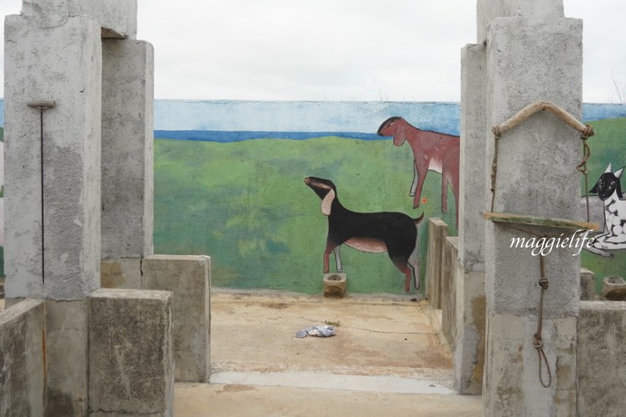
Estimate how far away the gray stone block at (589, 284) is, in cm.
578.9
